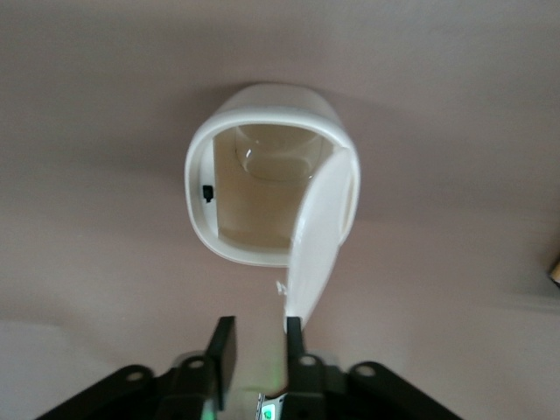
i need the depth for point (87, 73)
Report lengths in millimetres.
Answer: 351
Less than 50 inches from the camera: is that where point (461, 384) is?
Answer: yes
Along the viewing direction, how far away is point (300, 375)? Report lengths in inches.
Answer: 4
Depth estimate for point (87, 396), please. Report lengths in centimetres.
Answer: 9
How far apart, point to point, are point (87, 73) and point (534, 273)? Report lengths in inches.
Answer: 24
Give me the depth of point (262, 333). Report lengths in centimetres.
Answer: 55
